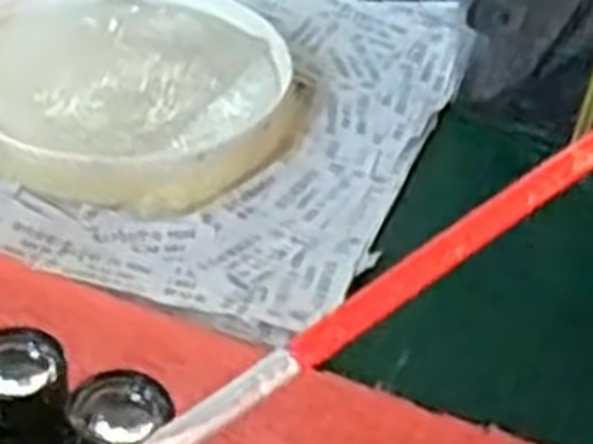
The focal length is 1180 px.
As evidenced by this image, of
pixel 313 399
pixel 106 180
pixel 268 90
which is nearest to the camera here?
pixel 313 399

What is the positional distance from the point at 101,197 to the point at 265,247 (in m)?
0.053

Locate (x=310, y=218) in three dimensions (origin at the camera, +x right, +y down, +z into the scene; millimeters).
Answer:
(4, -1, 375)

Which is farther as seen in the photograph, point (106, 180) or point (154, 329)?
point (106, 180)

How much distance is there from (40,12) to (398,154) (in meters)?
0.141

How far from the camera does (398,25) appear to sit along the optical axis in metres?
0.460

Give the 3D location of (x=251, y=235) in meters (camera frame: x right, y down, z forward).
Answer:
(-0.014, 0.004, 0.365)

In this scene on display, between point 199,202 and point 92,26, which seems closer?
point 199,202

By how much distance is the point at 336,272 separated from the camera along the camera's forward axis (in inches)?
13.90

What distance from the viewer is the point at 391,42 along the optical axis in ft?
1.488

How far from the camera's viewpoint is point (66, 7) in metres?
0.436

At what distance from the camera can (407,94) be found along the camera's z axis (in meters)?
0.432

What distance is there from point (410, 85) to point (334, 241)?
93mm

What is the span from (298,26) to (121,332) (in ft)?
0.616

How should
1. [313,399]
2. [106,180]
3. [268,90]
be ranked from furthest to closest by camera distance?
[268,90], [106,180], [313,399]

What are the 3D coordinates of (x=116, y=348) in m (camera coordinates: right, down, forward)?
(-0.047, 0.033, 0.309)

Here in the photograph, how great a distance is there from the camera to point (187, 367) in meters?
0.307

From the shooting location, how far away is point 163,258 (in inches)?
13.84

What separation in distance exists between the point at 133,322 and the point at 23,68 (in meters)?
0.128

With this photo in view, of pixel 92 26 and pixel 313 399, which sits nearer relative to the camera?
pixel 313 399

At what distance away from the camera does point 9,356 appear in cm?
26.1

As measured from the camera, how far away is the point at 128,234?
14.10 inches

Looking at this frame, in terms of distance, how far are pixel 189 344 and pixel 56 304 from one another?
0.129ft
